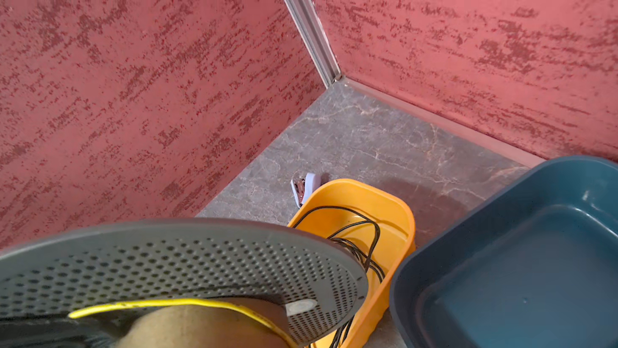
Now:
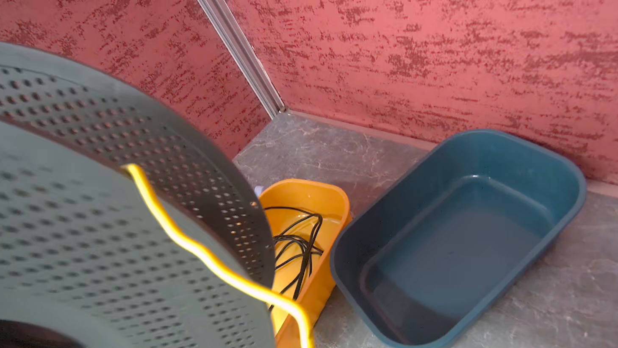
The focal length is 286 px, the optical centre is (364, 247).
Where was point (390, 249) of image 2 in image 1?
[453, 277]
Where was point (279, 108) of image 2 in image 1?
[335, 75]
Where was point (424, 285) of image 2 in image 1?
[490, 332]
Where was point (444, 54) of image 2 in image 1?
[561, 52]
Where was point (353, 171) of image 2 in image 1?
[415, 171]
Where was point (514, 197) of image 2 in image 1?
[615, 244]
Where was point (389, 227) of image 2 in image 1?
[455, 255]
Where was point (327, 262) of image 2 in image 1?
[385, 291]
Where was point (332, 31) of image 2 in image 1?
[414, 0]
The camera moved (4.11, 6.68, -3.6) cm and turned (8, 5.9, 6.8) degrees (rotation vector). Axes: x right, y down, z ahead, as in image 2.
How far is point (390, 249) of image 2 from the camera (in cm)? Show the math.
Match in image 1: (453, 277)
Lens distortion: small
With the camera's turn undone = (453, 277) rotated by (-8, -5.9, -6.8) degrees = (428, 308)
Shift in y = 308 - 249 = 59 px
Pixels from centre = 308 - 247 = 61 px
Depth = (focal length · move down - pixels from centre · move ahead) / shift = (286 · 6.68 - 61 · (-3.6)) / 59 = (1910.48 - (-219.6)) / 59 = 2130.08 / 59 = 36.1 cm
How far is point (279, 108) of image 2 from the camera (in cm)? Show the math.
Match in image 1: (335, 75)
Lens distortion: small, but non-square pixels can throw off triangulation
Depth ≈ 72.1 cm
